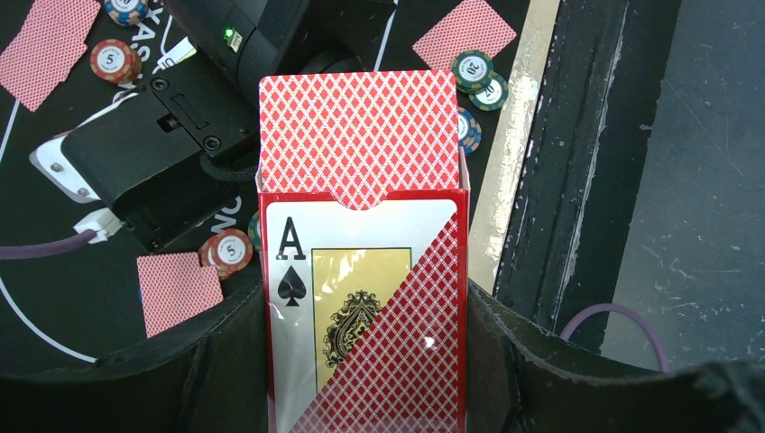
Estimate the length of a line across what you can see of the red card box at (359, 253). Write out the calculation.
Physical size ≈ 6.2 cm
Endpoints: (264, 256), (466, 250)
Apparent size = √((466 − 264)² + (256 − 250)²) = 202 px
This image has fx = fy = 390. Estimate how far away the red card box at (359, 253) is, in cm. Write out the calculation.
Depth = focal length × physical size / apparent size = 390 × 6.2 / 202 = 12.0 cm
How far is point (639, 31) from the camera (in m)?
0.378
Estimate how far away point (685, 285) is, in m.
0.364
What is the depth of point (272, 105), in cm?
12.2
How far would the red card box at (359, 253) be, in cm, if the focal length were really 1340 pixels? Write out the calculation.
Depth = focal length × physical size / apparent size = 1340 × 6.2 / 202 = 41.1 cm
